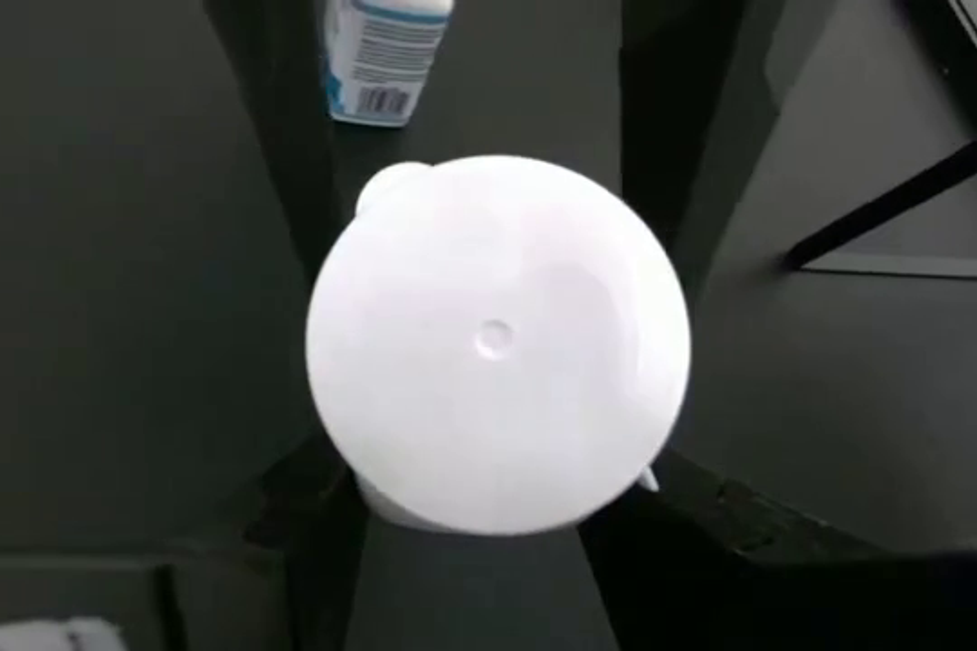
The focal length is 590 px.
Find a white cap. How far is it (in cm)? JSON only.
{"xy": [500, 335], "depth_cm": 6.8}
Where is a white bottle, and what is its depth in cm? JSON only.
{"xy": [382, 33], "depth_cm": 19.8}
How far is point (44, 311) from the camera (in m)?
0.179
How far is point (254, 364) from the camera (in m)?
0.191
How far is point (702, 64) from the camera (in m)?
0.093
